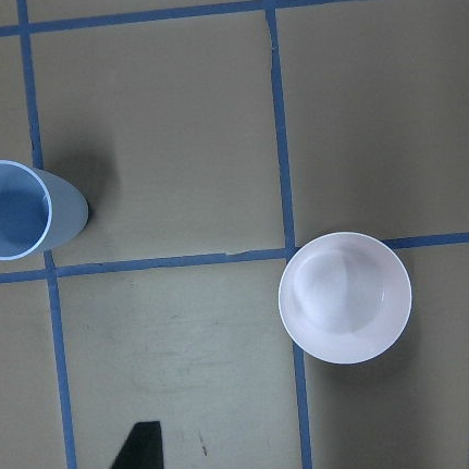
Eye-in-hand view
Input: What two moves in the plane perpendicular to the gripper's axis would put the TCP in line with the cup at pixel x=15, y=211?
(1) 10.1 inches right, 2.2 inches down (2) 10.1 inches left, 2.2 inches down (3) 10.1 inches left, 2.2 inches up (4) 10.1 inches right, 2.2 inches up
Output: 3
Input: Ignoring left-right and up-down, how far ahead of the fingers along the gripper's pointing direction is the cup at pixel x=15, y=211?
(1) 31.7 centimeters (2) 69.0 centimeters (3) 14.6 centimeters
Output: 1
